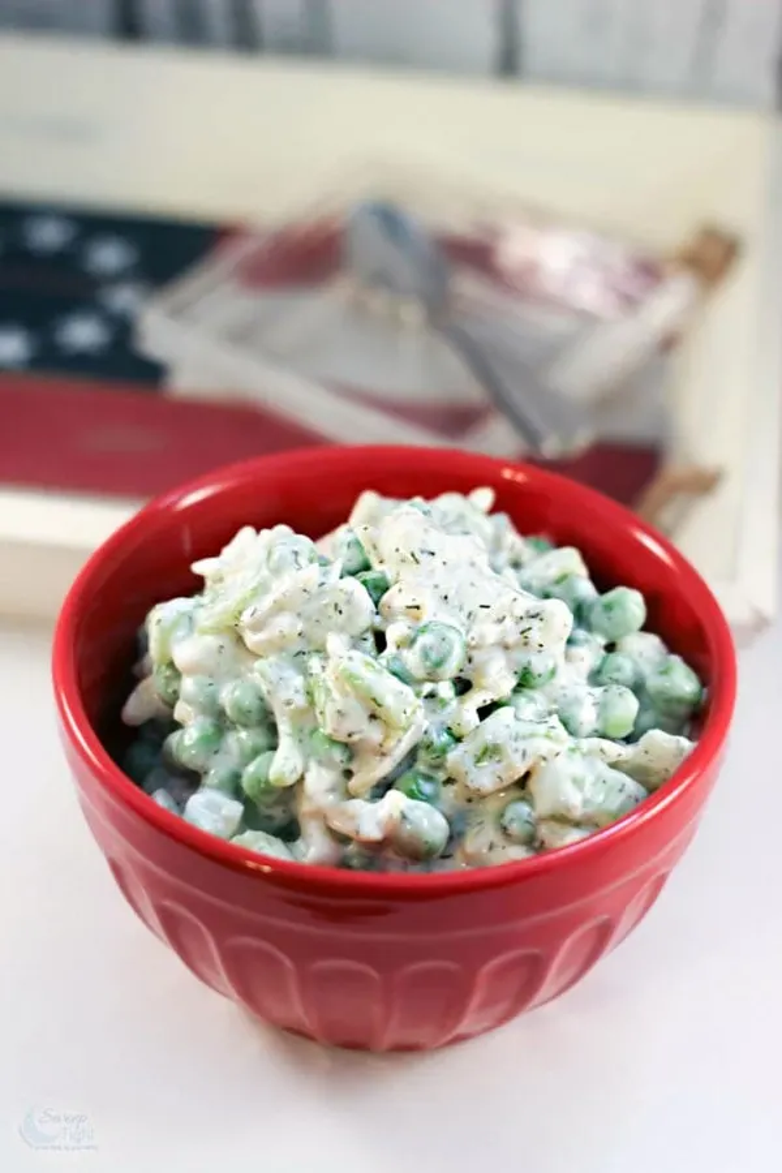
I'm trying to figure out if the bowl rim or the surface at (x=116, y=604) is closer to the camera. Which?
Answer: bowl rim
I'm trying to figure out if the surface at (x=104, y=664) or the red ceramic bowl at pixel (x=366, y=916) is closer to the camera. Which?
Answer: red ceramic bowl at pixel (x=366, y=916)
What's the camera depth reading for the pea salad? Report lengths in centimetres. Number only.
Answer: 41.0
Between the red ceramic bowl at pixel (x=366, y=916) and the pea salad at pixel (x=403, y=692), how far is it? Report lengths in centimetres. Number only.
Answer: 4.1
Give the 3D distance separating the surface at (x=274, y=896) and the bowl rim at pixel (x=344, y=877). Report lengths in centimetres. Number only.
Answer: 1.4
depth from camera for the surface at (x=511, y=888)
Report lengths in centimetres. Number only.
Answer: 39.3
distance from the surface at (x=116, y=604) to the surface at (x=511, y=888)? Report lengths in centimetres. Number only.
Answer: 11.1
